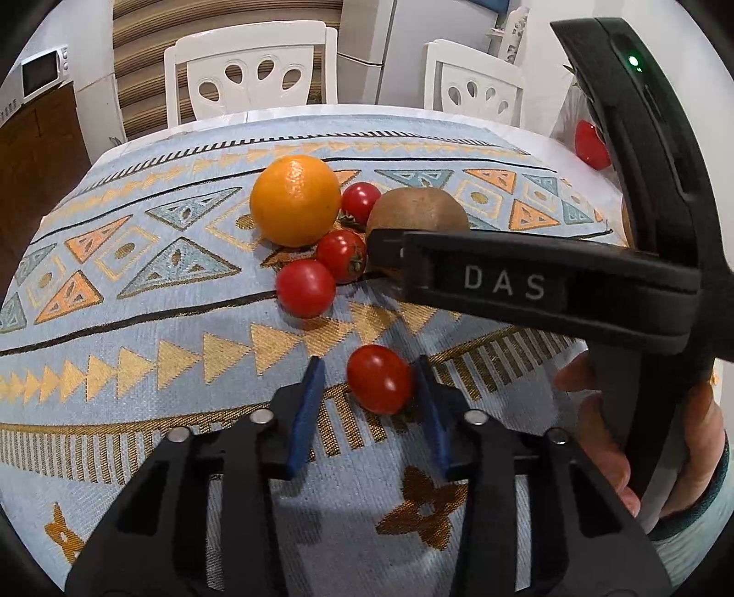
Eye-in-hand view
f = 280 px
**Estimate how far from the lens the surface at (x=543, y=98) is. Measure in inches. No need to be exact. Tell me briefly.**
23 inches or so.

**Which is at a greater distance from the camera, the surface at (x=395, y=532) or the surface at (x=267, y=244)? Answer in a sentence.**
The surface at (x=267, y=244) is the farther one.

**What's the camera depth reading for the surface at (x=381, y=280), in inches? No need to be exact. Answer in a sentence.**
The depth is 7 inches.

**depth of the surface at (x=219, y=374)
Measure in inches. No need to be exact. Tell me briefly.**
Roughly 5 inches from the viewpoint.

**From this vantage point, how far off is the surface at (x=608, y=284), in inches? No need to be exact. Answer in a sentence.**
I'd say 2 inches.

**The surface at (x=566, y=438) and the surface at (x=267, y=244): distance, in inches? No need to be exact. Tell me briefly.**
Best guess: 7 inches.

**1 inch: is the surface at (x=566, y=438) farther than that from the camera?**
yes

